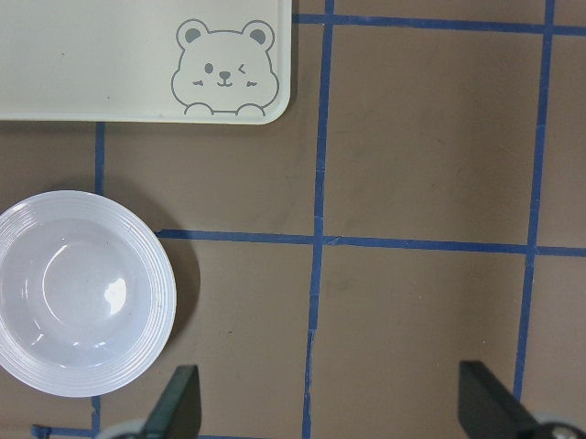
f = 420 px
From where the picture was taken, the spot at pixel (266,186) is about 471 millimetres away.
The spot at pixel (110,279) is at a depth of 475 millimetres.
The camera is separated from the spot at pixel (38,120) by 465 millimetres.
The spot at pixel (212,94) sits 461 millimetres from the camera.
